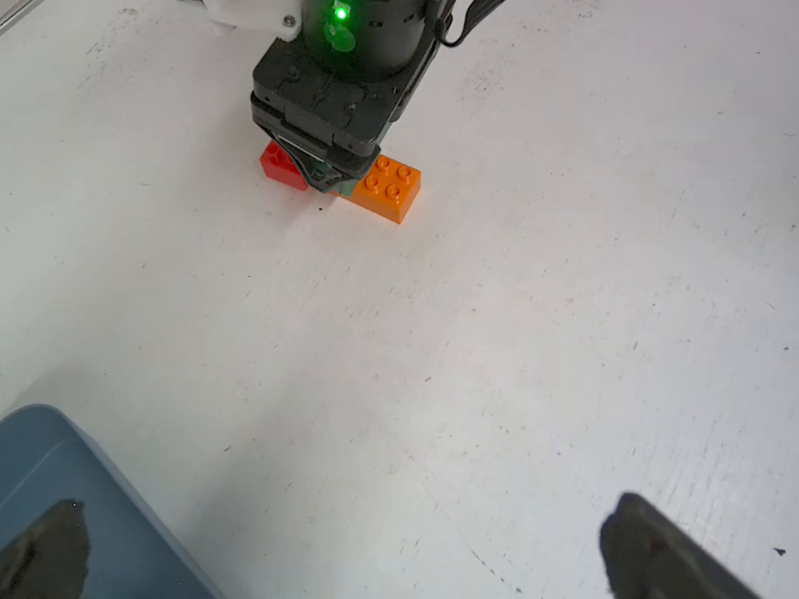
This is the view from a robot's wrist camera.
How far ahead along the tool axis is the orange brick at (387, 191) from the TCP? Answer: 10.0 in
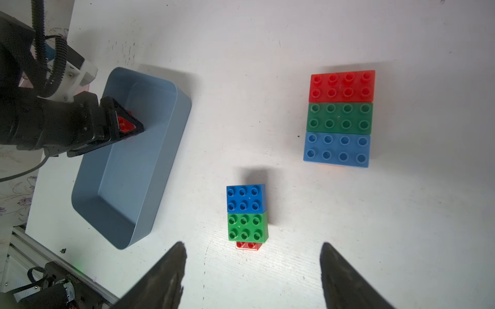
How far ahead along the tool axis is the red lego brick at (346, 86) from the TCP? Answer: 5.5 in
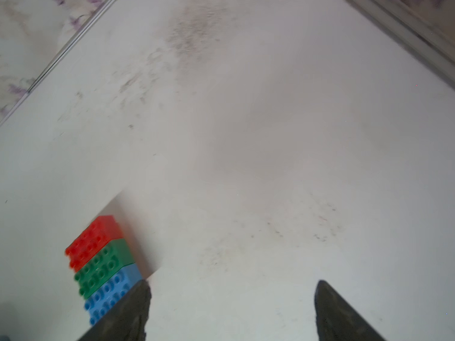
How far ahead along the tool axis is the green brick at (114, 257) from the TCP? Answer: 3.9 in
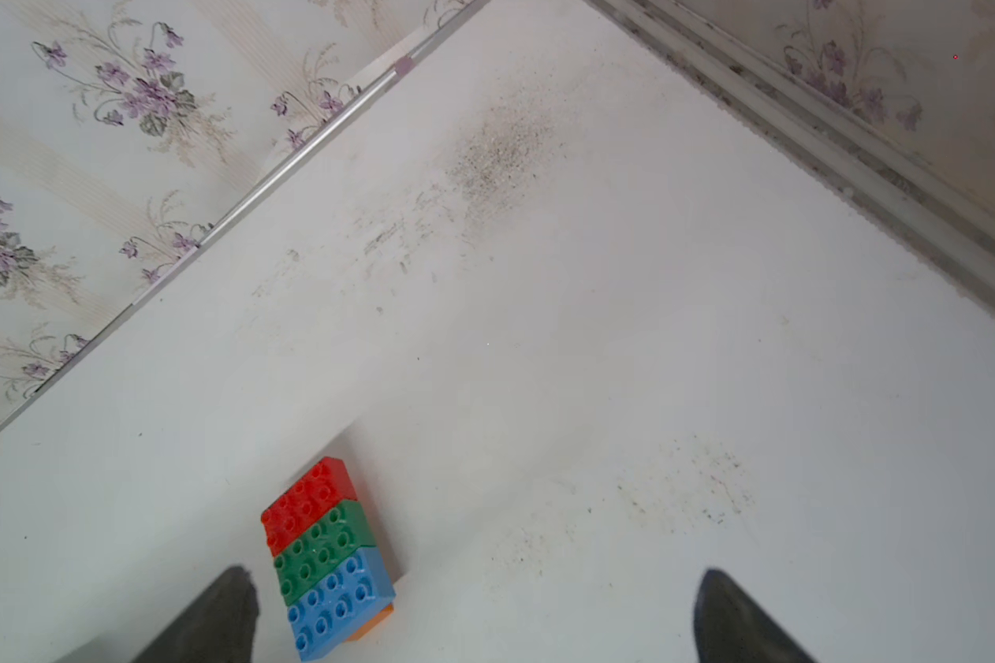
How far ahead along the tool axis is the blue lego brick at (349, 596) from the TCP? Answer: 5.8 in
